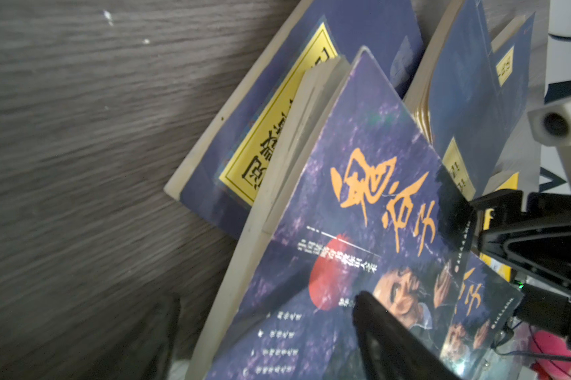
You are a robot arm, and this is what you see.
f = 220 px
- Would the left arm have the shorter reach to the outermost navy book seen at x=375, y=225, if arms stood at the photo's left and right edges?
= no
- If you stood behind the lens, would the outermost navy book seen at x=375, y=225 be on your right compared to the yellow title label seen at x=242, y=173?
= yes
